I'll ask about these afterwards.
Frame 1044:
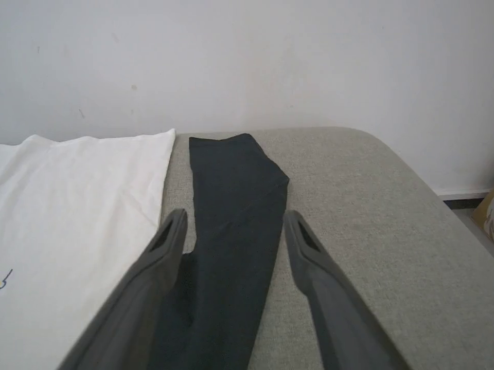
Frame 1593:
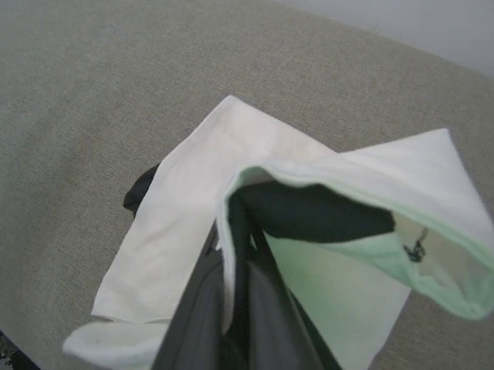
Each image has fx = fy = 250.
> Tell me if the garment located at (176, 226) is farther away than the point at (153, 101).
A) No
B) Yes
A)
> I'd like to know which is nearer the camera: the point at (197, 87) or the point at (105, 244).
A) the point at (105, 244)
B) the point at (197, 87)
A)
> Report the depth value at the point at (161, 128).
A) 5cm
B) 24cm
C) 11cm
B)
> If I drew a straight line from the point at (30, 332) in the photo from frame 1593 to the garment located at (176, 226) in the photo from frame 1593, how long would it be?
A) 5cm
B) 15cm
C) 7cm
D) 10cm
B)
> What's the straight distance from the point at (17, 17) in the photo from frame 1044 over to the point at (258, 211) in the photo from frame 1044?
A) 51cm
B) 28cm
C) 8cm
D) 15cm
A)
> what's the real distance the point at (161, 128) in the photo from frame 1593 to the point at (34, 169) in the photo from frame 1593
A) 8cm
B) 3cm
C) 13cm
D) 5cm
C)
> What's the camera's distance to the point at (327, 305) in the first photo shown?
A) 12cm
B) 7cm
B)
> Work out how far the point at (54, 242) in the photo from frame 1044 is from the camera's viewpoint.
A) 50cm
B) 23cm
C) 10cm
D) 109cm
B)
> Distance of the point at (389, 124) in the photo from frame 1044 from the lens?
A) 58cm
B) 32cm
A)
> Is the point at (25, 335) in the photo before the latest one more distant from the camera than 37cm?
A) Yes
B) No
B)
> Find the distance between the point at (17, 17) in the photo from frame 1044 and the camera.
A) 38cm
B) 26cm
A)
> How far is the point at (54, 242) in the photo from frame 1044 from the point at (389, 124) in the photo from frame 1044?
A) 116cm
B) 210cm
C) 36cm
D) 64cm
D)
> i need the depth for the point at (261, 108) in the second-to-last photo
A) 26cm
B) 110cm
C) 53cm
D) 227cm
C)
